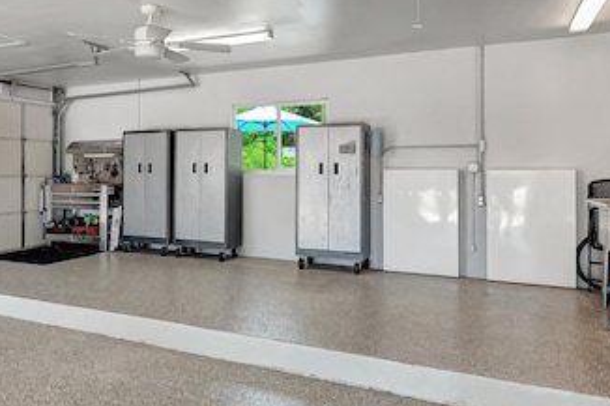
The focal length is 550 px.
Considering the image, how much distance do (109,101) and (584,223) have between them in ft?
21.1

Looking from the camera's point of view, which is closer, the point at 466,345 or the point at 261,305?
the point at 466,345

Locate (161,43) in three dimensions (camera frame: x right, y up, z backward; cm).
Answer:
(-124, 138, -453)

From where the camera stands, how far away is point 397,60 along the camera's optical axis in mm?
6741

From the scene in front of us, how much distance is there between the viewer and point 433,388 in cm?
348

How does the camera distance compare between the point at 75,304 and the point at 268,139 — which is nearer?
the point at 75,304

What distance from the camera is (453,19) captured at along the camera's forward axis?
528cm

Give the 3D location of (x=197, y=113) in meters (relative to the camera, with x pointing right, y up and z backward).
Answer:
(-1.56, 1.30, -7.66)

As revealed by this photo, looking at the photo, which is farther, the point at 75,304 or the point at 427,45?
the point at 427,45

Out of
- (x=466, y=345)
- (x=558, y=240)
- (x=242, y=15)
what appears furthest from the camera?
(x=558, y=240)

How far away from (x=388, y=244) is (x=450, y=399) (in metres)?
3.30

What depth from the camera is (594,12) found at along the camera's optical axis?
456cm

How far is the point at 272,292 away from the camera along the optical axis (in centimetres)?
531

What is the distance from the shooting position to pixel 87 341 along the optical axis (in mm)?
4156

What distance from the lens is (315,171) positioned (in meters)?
6.70

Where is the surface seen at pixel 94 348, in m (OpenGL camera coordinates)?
(-1.61, -1.11, -4.00)

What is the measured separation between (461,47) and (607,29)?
1.31 metres

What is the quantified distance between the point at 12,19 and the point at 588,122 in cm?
576

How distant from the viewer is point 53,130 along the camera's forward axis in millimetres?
8360

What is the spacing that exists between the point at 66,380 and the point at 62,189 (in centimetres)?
539

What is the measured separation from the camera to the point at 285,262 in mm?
7108

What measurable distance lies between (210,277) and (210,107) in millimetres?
2756

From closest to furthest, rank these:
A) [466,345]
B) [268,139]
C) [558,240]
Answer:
1. [466,345]
2. [558,240]
3. [268,139]
